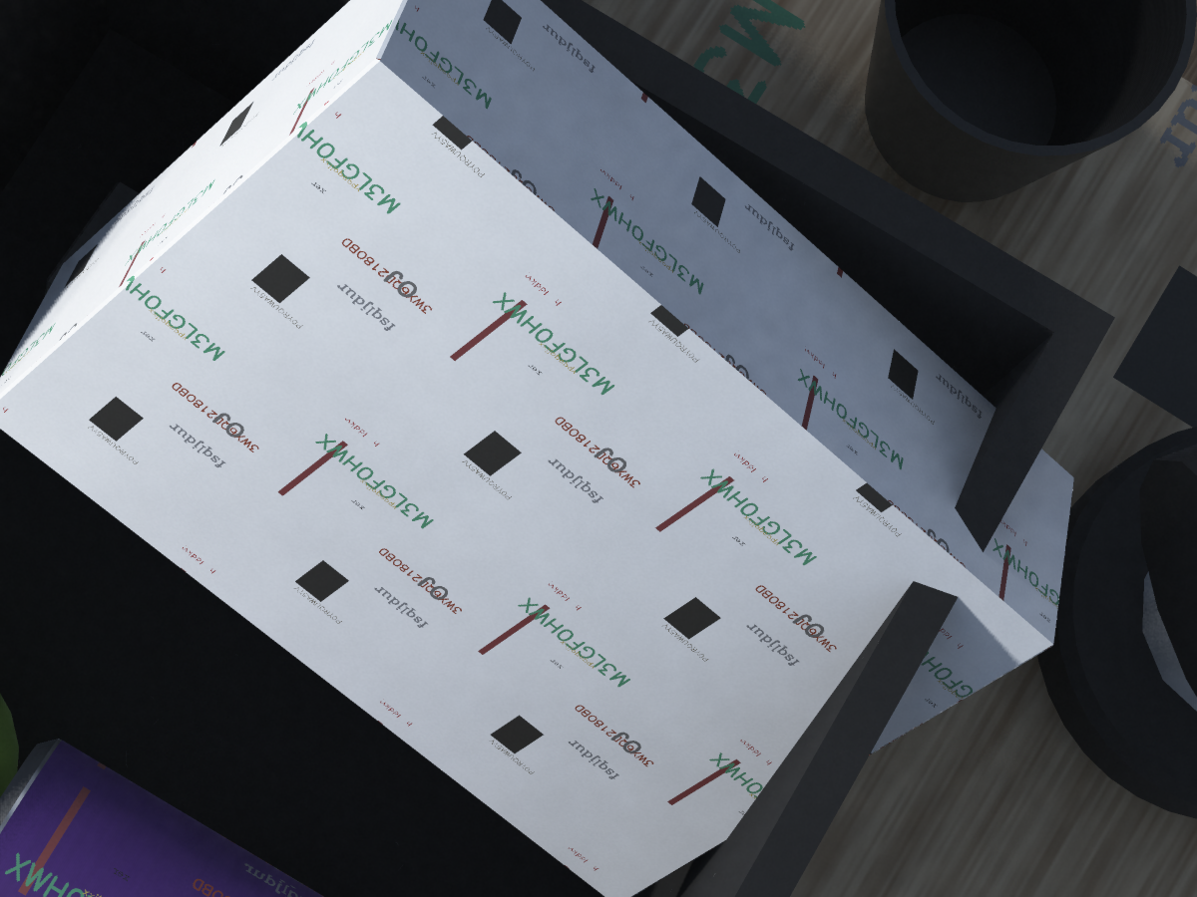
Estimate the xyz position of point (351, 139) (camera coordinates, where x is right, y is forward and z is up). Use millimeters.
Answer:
(-54, 686, 68)

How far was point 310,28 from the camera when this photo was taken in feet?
2.80

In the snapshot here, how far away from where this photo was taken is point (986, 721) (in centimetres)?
95.7

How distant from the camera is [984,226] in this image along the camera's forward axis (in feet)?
3.23

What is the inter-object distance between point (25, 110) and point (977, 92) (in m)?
0.30

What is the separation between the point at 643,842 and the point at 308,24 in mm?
240

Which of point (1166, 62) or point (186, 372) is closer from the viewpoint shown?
point (186, 372)

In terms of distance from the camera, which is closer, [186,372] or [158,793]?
[186,372]

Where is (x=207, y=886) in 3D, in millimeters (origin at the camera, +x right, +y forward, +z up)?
(-101, 805, -113)

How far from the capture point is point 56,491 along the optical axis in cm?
93.7

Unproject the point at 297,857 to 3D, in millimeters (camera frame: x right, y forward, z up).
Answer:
(-89, 924, -122)

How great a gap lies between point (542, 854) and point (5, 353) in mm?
222

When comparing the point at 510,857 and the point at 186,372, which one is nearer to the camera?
the point at 186,372

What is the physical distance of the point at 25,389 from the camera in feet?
2.47

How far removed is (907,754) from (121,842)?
26.4 cm

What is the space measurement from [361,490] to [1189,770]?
302mm

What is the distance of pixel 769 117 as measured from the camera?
2.474 ft

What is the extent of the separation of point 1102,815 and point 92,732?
0.31 metres

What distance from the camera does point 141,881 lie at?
798mm

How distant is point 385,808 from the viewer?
36.59 inches

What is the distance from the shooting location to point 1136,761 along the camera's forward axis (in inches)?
36.44
